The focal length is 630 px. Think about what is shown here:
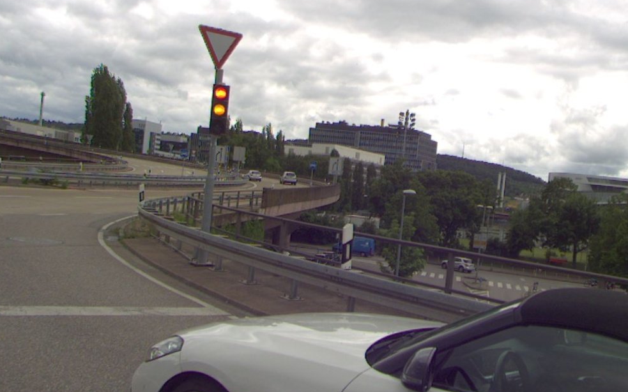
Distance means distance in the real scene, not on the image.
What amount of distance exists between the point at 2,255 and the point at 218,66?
4.86 m

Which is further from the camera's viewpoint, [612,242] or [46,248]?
[612,242]

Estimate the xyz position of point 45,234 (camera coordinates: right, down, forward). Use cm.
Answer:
(-619, 88, 1554)

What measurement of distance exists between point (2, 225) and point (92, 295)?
31.0 feet

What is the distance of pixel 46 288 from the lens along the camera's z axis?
8629mm

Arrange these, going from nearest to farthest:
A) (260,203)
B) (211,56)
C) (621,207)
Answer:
1. (211,56)
2. (260,203)
3. (621,207)

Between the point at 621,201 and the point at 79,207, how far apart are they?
51.0 meters

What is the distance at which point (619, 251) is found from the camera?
4961 cm

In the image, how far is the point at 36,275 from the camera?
9.61 meters

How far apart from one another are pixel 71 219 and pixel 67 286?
12287mm

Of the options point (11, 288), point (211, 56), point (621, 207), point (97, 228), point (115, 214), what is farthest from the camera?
point (621, 207)

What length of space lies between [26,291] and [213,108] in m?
4.72

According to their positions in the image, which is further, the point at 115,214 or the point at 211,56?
the point at 115,214

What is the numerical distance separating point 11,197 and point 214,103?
1854 centimetres

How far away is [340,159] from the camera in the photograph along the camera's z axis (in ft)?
199

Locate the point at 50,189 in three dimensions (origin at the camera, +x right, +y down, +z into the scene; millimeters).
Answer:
(-13930, -295, 35594)

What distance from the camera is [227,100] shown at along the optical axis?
1183 centimetres

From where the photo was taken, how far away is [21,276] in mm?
9304

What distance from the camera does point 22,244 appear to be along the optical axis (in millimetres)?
13119

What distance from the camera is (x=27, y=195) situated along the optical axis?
29512mm

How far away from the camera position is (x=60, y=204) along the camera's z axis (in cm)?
2641

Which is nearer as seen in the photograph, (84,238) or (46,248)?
(46,248)

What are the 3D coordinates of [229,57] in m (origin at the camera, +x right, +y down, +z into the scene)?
(-1.55, -2.49, 12.20)
